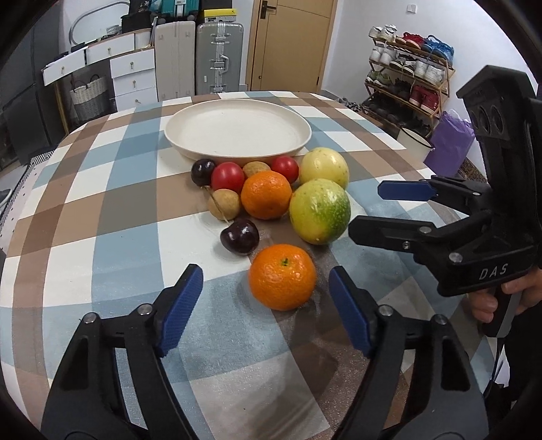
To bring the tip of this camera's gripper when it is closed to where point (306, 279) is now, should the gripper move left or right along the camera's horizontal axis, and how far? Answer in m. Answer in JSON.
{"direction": "right", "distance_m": 0.028}

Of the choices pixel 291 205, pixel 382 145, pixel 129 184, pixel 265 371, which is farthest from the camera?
pixel 382 145

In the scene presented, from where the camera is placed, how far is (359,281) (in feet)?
0.548

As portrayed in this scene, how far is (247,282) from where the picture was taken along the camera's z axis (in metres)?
0.158

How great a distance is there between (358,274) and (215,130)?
0.973 feet

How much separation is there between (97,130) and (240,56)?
146.1 centimetres

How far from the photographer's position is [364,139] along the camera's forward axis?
39.1cm

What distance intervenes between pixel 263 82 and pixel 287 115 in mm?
2218

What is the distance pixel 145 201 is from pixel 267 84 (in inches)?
96.93

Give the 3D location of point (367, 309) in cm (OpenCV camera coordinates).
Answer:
(4.2, 4.0, 7.2)

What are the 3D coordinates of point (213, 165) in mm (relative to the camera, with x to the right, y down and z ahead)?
(-56, -52, 220)

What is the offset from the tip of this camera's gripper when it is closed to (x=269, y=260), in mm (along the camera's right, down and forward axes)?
(3, -3, 5)

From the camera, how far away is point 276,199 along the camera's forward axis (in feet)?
0.595

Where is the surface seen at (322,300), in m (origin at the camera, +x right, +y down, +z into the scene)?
(0.047, 0.071, 0.153)

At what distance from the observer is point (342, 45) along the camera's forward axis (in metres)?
1.792

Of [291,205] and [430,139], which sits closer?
[291,205]

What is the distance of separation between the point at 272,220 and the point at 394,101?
195.5cm

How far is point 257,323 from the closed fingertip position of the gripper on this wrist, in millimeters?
47

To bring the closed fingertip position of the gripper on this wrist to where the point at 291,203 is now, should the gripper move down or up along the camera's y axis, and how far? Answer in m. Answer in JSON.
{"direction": "up", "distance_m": 0.042}

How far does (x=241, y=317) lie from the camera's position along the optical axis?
13.8 centimetres

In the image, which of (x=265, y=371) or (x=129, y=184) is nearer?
(x=265, y=371)

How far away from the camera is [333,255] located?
18.4 centimetres

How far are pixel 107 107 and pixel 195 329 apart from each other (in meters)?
2.050

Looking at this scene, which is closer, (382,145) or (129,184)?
(129,184)

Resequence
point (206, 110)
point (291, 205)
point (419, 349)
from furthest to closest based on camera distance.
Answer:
point (206, 110) > point (291, 205) > point (419, 349)

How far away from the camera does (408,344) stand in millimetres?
55

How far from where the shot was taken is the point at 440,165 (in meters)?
1.078
